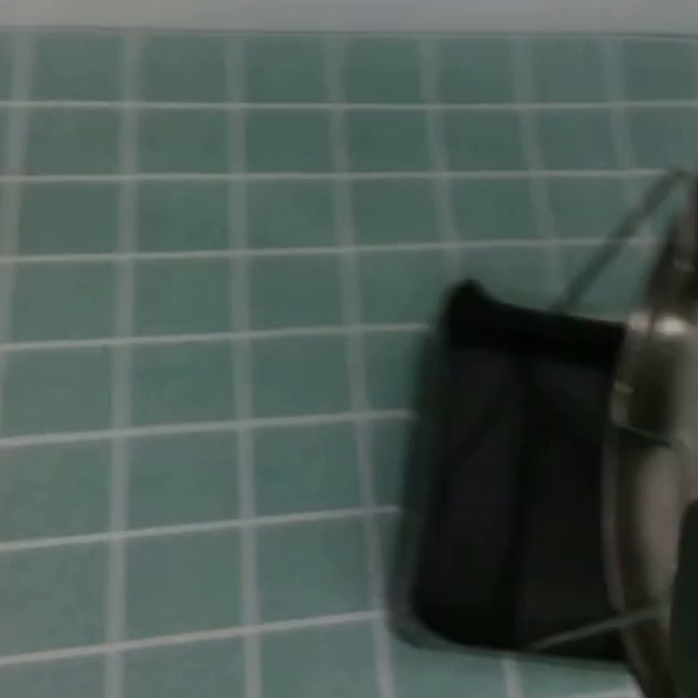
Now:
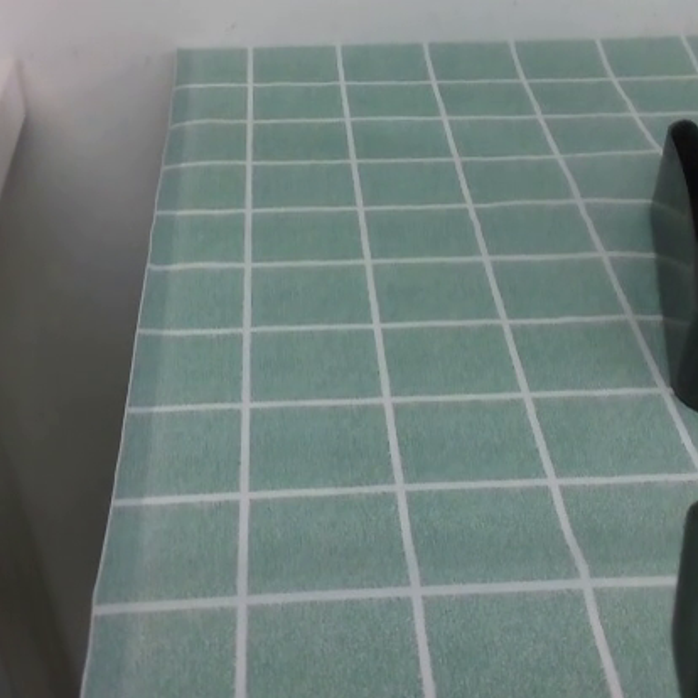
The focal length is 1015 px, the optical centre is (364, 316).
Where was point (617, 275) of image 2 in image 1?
[372, 452]
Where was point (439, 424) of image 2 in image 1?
[162, 677]
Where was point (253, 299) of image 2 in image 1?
out of view
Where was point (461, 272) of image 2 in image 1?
[211, 448]
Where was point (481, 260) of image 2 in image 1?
[235, 427]
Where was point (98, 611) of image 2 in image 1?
out of view
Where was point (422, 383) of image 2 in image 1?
[153, 618]
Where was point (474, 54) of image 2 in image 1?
[283, 57]
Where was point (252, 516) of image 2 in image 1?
out of view
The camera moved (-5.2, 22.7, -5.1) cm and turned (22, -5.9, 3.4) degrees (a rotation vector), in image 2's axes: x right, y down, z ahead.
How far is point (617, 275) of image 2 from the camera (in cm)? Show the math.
Same point in image 1: (372, 452)
Lens distortion: small
With the camera's turn undone = (372, 452) rotated by (-22, 5.9, -3.4) degrees = (509, 892)
Disparity in y = 892 - 275 = 617 px
Pixels from centre = 892 - 316 = 576 px
Depth = (focal length * move down - pixels from centre * move ahead) / disparity = (1015 * 22.7 - 576 * (-5.1)) / 617 = (23040.5 - (-2937.6)) / 617 = 25978.1 / 617 = 42.1 cm
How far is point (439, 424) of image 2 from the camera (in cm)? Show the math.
Same point in image 1: (162, 677)
Lens distortion: small
With the camera's turn undone = (162, 677) rotated by (-22, 5.9, -3.4) degrees = (273, 1217)
Disparity in y = 1217 - 424 = 793 px
Pixels from centre = 1217 - 316 = 901 px
Depth = (focal length * move down - pixels from centre * move ahead) / disparity = (1015 * 22.7 - 901 * (-5.1)) / 793 = (23040.5 - (-4595.1)) / 793 = 27635.6 / 793 = 34.8 cm
